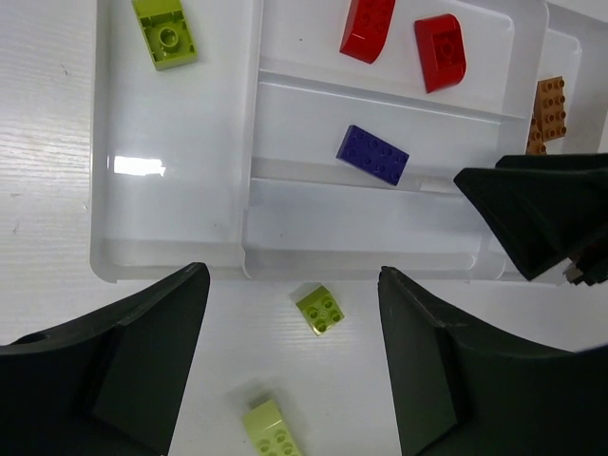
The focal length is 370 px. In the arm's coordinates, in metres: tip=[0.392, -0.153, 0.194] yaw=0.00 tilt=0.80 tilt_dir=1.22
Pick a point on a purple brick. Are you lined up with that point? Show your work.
Purple brick: pixel (364, 151)
Spot straight below the gripper: (228, 222)
Gap right in the image ~ 0.118 m
Gap up in the image ~ 0.061 m
Image right, in the arm's axes = (cos(yaw), sin(yaw)) = (cos(0.00), sin(0.00)) = (1.000, 0.000)
Image up, in the arm's axes = (-sin(yaw), cos(yaw)) = (0.000, 1.000)
Move = gap right * image right + gap up * image up = 0.118 * (1.000, 0.000) + 0.061 * (0.000, 1.000) = (0.118, 0.061) m
Target = tip + move = (0.392, -0.153) + (0.118, 0.061) = (0.510, -0.092) m
Distance to move = sqrt(0.118**2 + 0.061**2) = 0.133 m
Lined up (within 0.02 m)? 0.133 >= 0.02, so no
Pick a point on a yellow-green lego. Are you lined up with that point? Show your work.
Yellow-green lego: pixel (161, 18)
Spot straight below the gripper: (228, 222)
Gap right in the image ~ -0.046 m
Gap up in the image ~ 0.147 m
Image right, in the arm's axes = (cos(yaw), sin(yaw)) = (cos(0.00), sin(0.00)) = (1.000, 0.000)
Image up, in the arm's axes = (-sin(yaw), cos(yaw)) = (0.000, 1.000)
Move = gap right * image right + gap up * image up = -0.046 * (1.000, 0.000) + 0.147 * (0.000, 1.000) = (-0.046, 0.147) m
Target = tip + move = (0.392, -0.153) + (-0.046, 0.147) = (0.346, -0.006) m
Distance to move = sqrt((-0.046)**2 + 0.147**2) = 0.154 m
Lined up (within 0.02 m)? 0.154 >= 0.02, so no
